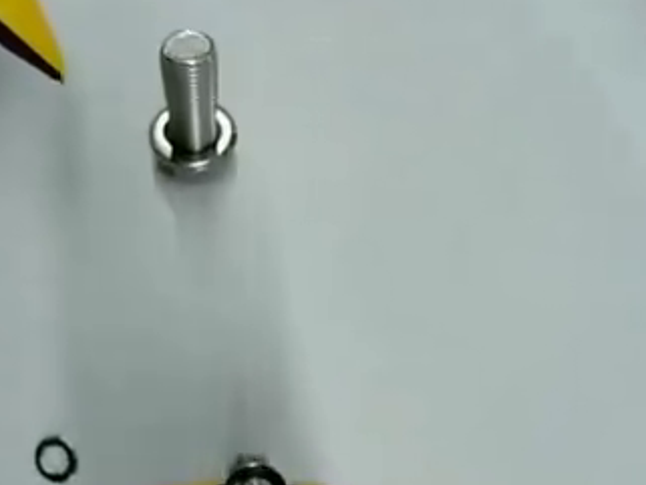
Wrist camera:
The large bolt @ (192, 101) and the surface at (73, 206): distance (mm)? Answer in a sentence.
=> The direct distance between the large bolt @ (192, 101) and the surface at (73, 206) works out to 73 millimetres.
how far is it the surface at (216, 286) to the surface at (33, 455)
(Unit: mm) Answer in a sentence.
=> The direct distance between the surface at (216, 286) and the surface at (33, 455) works out to 101 millimetres.
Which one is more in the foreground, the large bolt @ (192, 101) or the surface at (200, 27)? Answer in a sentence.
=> Of the large bolt @ (192, 101) and the surface at (200, 27), the lower depth value goes to the large bolt @ (192, 101).
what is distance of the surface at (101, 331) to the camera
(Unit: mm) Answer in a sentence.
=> The estimated depth of the surface at (101, 331) from the camera is 144 millimetres.
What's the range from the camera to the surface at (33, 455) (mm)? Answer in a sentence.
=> Measured from the camera, the surface at (33, 455) is 119 millimetres away.
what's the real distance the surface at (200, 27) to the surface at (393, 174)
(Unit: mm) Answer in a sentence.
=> The Euclidean distance from the surface at (200, 27) to the surface at (393, 174) measures 133 millimetres.
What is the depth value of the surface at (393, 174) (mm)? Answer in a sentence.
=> Looking through the camera, the surface at (393, 174) is about 200 millimetres away.
